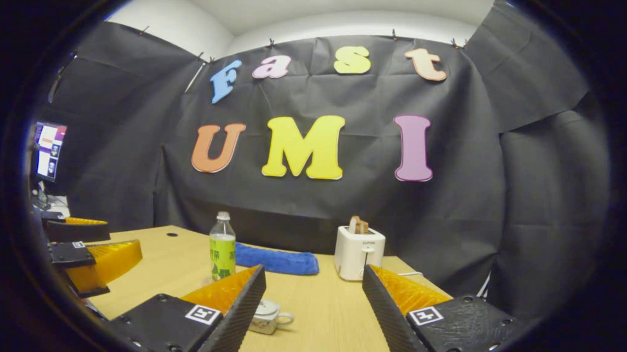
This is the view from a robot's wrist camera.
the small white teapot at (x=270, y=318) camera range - 21.8 centimetres
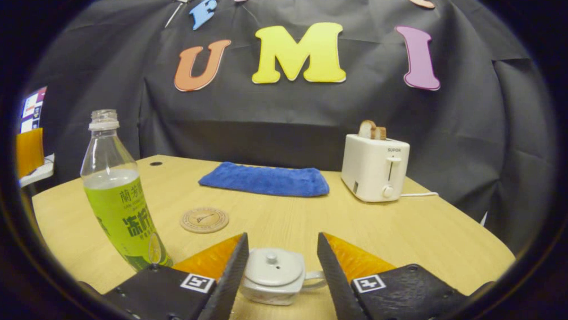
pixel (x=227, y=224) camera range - 28.5 centimetres
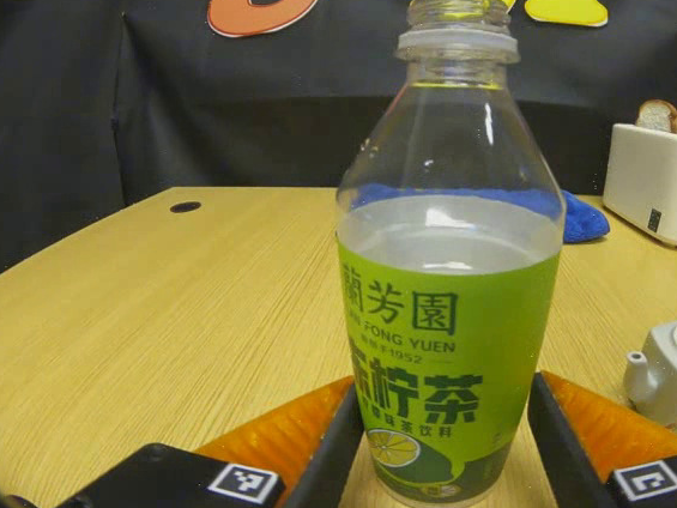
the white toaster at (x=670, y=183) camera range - 30.9 centimetres
